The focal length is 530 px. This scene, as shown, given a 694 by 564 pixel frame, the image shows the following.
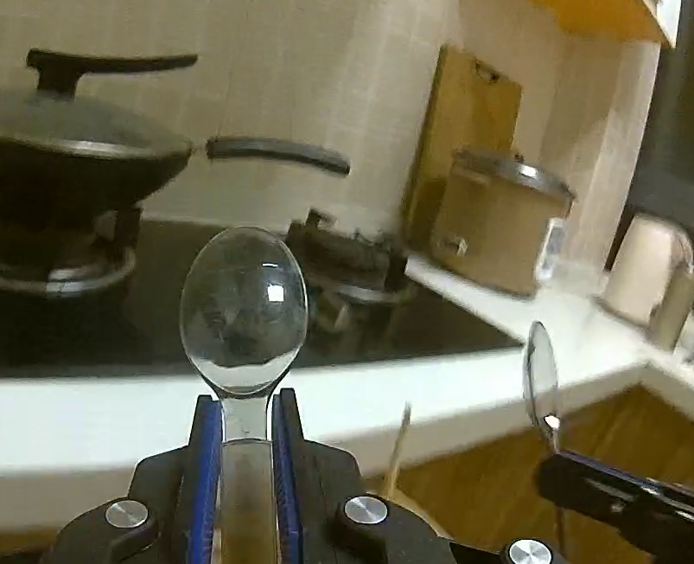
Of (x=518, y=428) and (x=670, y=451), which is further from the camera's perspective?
(x=670, y=451)

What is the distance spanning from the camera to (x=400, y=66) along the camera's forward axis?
3.395 feet

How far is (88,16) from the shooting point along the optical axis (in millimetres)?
646

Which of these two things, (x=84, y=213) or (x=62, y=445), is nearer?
(x=62, y=445)

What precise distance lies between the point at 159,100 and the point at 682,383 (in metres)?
1.042

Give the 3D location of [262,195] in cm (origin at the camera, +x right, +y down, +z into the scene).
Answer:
(-15.4, -16.0, 96.1)

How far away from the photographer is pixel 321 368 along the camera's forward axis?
0.475 meters

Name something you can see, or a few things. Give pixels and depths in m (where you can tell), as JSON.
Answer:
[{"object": "clear spoon", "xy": [245, 304]}, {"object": "black gas hob", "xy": [42, 322], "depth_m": 0.378}, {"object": "lidded wok", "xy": [51, 140], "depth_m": 0.354}]

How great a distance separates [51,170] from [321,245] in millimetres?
415

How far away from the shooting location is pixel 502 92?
122.9 cm

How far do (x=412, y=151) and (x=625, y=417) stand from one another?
28.24 inches

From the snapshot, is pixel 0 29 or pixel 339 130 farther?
pixel 339 130

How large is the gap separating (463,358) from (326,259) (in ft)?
0.785

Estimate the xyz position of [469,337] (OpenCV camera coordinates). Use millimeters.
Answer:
(161, 71, 677)

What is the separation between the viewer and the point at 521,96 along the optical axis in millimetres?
1310

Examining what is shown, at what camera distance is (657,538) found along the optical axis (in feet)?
0.459

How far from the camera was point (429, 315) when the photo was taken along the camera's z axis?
0.714m

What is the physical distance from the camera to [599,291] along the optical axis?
4.486 feet
